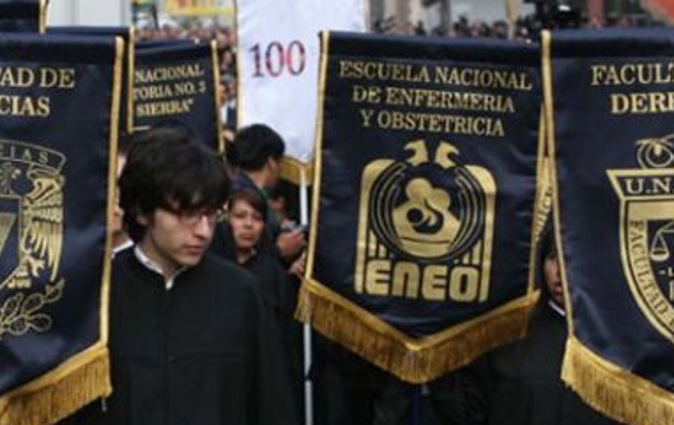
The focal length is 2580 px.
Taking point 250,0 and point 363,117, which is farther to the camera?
point 250,0

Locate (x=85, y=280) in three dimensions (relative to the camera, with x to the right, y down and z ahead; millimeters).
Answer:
(-599, 162, 6140)

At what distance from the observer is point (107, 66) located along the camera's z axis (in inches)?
248

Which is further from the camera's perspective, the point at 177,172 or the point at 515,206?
the point at 515,206

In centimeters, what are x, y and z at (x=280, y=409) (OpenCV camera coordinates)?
(-13, 46, 608)

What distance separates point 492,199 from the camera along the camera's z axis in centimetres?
810

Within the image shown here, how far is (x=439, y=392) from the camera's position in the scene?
7586mm

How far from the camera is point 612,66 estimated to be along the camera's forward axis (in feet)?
22.2

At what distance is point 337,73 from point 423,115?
0.31 metres

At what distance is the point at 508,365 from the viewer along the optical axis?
286 inches

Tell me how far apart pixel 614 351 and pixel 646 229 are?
0.32 m

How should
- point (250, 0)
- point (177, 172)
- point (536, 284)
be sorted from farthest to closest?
point (250, 0) > point (536, 284) > point (177, 172)

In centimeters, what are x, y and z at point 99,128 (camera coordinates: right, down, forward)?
(-58, -21, 628)

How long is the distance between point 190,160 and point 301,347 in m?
5.86

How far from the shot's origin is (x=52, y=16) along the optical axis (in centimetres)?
3758

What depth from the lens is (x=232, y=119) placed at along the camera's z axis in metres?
21.6

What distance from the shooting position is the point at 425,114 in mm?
8123

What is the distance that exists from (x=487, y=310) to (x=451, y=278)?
0.60ft

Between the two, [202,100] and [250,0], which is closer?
[202,100]

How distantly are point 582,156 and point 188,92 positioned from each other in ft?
20.0

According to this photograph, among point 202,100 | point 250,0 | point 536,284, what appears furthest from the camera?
point 250,0

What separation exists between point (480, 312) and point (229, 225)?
8.56 ft

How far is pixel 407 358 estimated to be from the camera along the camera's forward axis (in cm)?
789
